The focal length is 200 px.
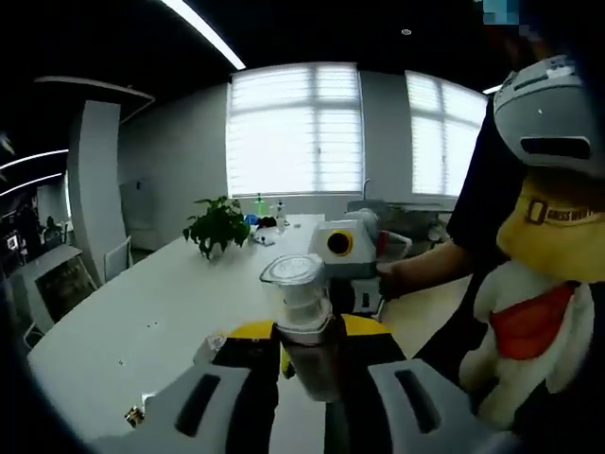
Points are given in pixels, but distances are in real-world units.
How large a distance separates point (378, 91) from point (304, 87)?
967 mm

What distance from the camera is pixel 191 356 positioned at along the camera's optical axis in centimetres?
41.1

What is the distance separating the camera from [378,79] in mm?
2003

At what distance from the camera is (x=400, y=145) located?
224.4 cm

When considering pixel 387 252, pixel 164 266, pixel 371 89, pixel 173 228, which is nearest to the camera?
pixel 164 266

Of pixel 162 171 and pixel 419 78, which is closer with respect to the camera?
pixel 419 78

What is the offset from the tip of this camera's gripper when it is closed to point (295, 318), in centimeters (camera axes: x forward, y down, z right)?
(-3.4, -0.6, -0.3)

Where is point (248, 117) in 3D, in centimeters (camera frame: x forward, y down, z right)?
(228.1, -143.4, -78.1)

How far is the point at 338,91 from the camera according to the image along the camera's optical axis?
84.30 inches

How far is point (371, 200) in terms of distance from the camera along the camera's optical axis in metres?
1.96

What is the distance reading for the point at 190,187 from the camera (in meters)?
2.47

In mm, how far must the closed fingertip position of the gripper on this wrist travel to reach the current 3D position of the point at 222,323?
595

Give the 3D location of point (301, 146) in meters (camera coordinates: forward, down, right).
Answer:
(2.380, -1.012, -0.079)

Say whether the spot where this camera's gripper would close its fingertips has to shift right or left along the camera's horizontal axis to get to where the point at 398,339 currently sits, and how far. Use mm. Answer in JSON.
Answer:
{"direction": "right", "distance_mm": 738}

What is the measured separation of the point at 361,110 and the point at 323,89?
561 mm

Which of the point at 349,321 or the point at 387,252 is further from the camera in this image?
the point at 387,252

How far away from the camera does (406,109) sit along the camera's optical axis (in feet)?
6.88

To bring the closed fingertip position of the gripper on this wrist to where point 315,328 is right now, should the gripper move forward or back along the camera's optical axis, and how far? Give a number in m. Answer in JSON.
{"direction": "back", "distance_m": 0.034}

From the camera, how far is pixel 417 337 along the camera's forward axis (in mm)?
1274

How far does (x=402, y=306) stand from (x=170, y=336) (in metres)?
1.89

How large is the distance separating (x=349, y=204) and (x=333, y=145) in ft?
3.04

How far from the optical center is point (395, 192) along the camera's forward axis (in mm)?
2406

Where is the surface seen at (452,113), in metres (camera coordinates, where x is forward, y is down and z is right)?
(2.026, -1.691, 2.161)

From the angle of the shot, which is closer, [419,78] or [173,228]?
[419,78]

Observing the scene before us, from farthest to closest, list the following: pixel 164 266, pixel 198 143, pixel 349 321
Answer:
1. pixel 198 143
2. pixel 164 266
3. pixel 349 321

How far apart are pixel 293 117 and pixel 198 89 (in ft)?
5.12

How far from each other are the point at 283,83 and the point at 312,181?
4.613 ft
